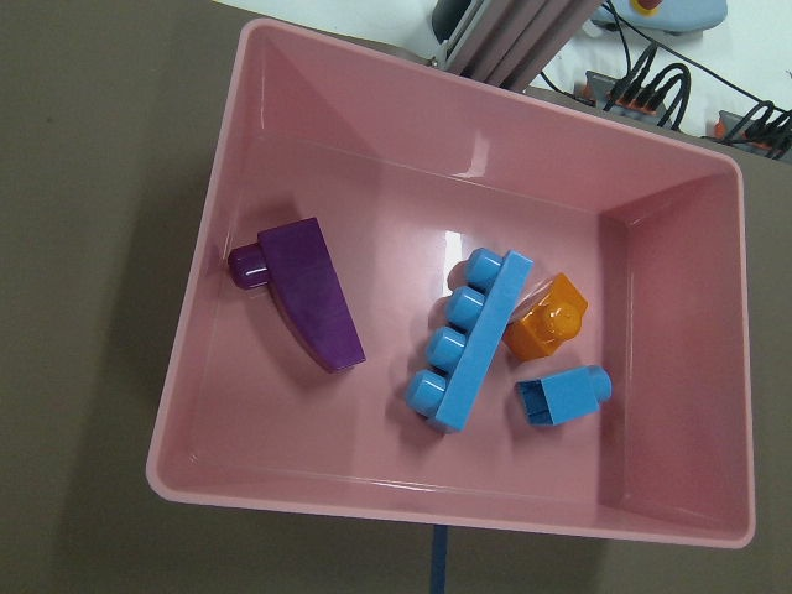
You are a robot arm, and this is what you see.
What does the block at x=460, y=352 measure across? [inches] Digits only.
1.4
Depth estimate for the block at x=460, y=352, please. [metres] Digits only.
0.367
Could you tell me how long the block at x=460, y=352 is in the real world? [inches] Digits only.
4.8
